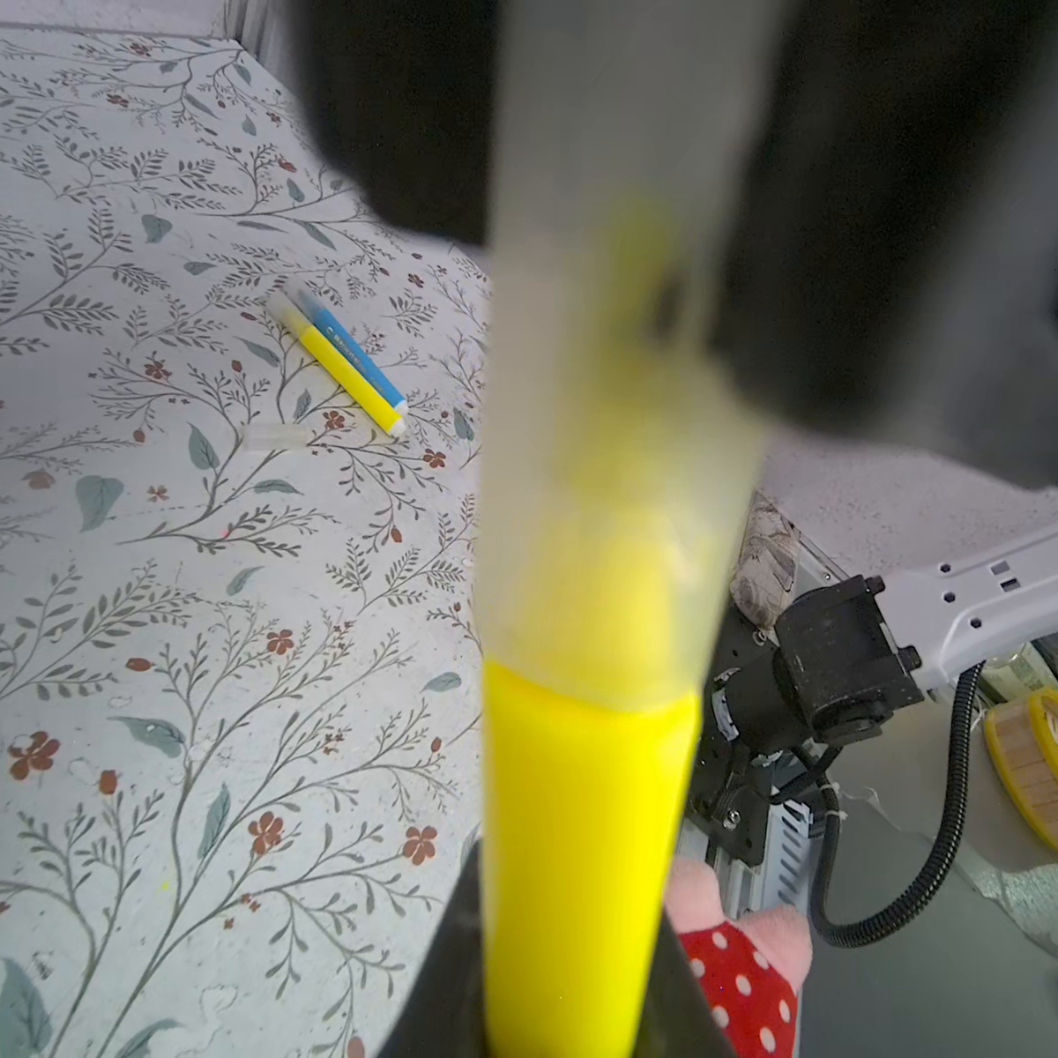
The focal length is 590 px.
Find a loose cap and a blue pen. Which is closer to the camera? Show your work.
Loose cap: pixel (274, 437), depth ≈ 36.5 cm
Blue pen: pixel (353, 348), depth ≈ 42.0 cm
Depths: 36.5 < 42.0
Closer to the camera: loose cap
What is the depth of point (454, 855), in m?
0.298
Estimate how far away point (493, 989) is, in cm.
5.9
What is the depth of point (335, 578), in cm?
33.9
